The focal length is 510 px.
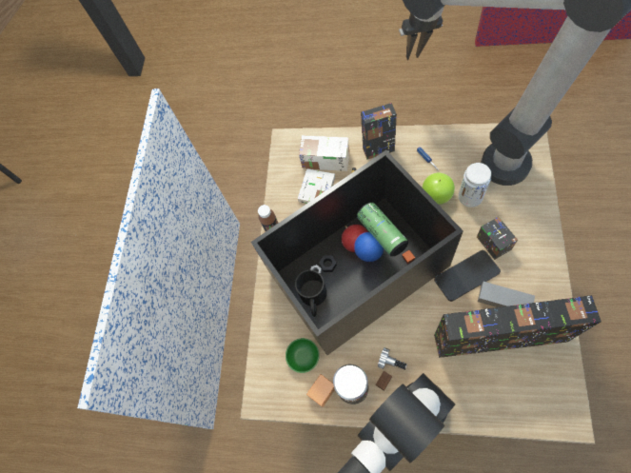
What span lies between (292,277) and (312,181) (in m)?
0.277

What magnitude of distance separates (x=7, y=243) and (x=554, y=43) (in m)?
2.350

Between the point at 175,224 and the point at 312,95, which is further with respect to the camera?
the point at 312,95

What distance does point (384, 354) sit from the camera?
1.173m

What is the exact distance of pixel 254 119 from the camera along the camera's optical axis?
242.0cm

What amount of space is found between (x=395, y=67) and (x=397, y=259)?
144.8 centimetres

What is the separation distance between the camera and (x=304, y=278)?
1.271m

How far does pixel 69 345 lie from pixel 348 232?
1.438 m

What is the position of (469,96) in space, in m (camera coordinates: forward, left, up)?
(2.329, -0.704, 0.640)

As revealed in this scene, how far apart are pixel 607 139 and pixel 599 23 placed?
156.0 centimetres

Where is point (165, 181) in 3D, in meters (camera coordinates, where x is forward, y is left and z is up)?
(1.430, 0.429, 0.158)

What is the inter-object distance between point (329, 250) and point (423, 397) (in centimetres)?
50.4

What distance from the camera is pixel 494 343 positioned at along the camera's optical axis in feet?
3.609

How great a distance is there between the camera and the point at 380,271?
4.256ft

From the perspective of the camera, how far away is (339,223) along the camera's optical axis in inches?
52.10

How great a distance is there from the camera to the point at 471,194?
1275 mm

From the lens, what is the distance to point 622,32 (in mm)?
2314

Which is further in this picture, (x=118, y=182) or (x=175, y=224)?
(x=118, y=182)

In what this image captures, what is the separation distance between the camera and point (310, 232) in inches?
49.67

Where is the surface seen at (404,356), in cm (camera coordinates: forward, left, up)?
(121.3, -21.0, -28.2)
